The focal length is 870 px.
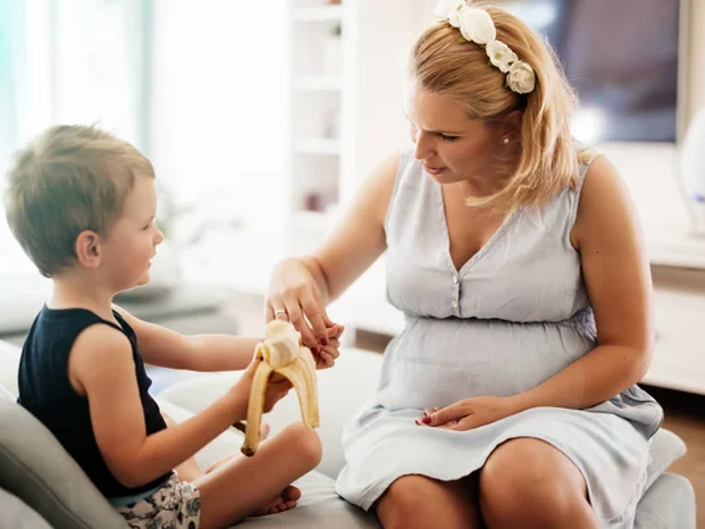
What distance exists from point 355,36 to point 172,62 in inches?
68.9

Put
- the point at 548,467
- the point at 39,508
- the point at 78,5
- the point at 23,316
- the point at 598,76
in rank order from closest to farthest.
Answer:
the point at 39,508, the point at 548,467, the point at 23,316, the point at 598,76, the point at 78,5

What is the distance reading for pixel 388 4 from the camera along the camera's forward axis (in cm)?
422

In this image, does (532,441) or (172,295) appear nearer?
(532,441)

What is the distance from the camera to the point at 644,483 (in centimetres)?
147

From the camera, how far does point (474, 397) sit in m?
1.41

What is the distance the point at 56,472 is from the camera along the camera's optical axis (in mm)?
991

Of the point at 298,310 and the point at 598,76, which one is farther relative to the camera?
the point at 598,76

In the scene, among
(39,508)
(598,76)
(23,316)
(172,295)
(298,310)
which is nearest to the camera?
(39,508)

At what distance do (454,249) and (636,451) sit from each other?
446 millimetres

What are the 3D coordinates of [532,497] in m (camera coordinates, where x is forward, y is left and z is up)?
(1.18, -0.24, -0.32)

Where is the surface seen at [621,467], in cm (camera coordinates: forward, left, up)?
(133, -41, -31)

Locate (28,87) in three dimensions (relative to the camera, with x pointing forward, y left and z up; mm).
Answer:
(4566, 1694, 923)

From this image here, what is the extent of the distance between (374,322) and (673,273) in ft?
4.17

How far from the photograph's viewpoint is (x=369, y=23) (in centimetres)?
413

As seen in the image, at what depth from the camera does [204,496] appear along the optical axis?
3.90 feet

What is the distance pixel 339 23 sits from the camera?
437cm

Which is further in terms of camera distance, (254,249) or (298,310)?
(254,249)

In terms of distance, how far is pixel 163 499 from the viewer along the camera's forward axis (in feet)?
3.69

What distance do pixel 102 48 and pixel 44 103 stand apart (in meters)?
0.50

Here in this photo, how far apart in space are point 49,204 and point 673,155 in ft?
10.0

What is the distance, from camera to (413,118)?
143 centimetres

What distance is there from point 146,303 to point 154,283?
74 millimetres
